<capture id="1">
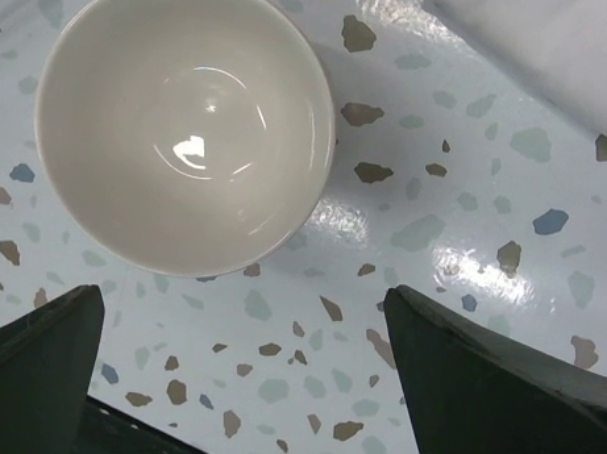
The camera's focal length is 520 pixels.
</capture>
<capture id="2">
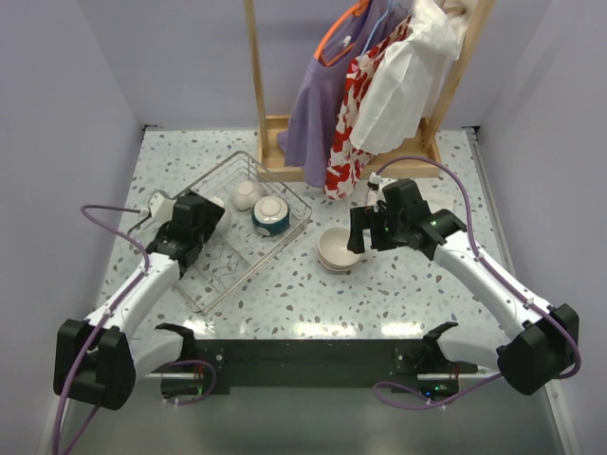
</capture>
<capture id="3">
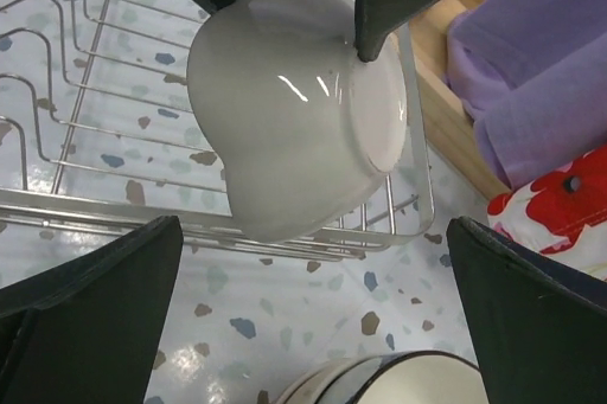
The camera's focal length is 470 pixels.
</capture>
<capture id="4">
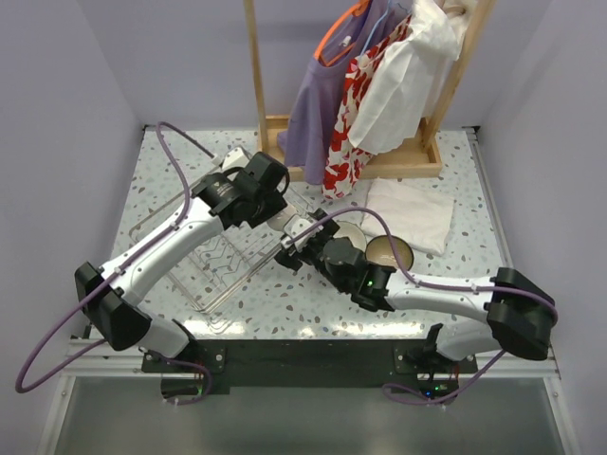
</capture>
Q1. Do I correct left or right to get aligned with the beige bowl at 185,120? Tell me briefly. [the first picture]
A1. Should be left.

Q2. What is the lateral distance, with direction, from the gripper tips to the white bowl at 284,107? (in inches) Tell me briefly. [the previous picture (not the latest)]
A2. Estimate: 0.3 inches to the left.

